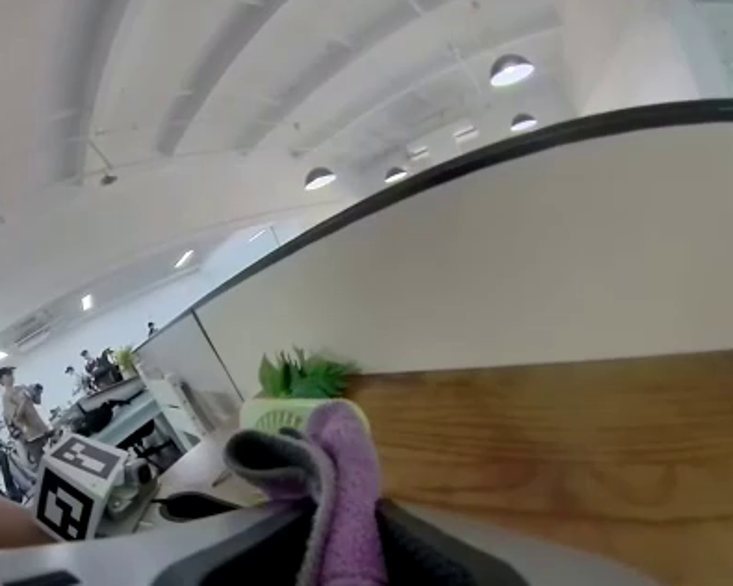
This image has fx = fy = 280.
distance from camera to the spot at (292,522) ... 0.2 feet
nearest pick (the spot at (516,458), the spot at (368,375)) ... The spot at (516,458)
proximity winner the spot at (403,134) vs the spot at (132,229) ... The spot at (132,229)
